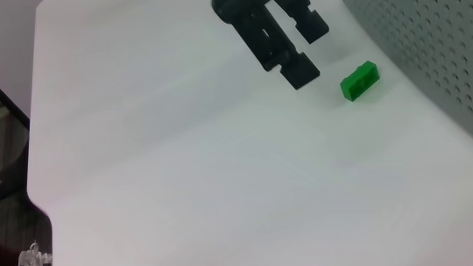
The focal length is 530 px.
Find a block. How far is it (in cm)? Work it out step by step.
Position in the image: (359, 82)
Edge pixels: (343, 94), (376, 66)
Apparent span = sqrt((376 - 343)^2 + (94 - 66)^2) = 43 px
True span: about 3.4 cm
Distance = focal length * true span / apparent span = 530 * 3.4 / 43 = 41.9 cm
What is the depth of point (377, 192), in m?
0.348
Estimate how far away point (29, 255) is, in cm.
137.0
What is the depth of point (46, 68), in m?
0.612
